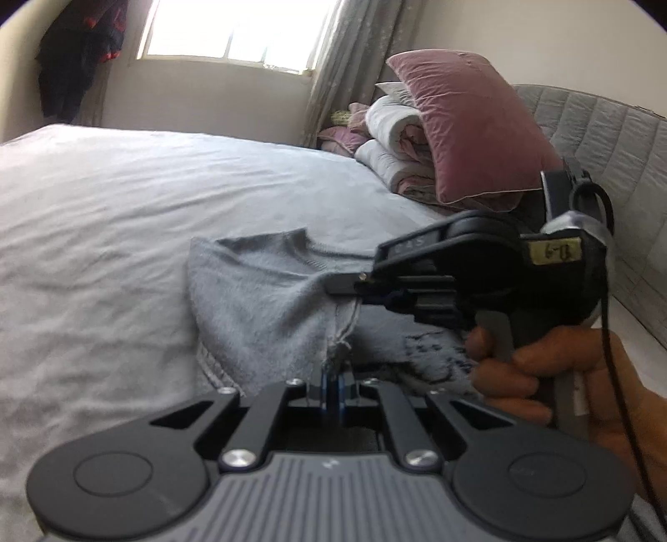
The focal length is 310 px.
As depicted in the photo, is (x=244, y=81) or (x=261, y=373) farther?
(x=244, y=81)

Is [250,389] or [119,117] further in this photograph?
[119,117]

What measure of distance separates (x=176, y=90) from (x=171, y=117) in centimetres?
21.3

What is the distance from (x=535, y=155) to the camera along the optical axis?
609mm

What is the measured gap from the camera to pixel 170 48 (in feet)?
5.008

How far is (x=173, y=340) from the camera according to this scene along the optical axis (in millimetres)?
177

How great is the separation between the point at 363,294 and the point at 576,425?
0.524ft

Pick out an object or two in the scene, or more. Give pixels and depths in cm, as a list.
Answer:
- grey sweater (267,299): 21.3 cm

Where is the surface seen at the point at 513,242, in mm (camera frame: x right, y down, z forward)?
(86, -24, 127)

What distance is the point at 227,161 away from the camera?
0.671m

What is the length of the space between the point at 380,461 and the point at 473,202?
3.150 feet

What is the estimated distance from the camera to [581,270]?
0.118 metres

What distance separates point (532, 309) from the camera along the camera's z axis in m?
0.155

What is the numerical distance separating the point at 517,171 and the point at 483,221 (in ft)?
2.275

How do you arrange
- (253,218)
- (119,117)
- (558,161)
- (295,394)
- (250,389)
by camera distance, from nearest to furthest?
(295,394)
(250,389)
(253,218)
(558,161)
(119,117)

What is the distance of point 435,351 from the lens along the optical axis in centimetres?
23.7

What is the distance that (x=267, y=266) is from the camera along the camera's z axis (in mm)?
256

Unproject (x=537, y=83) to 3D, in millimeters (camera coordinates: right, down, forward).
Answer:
(902, -909, 889)
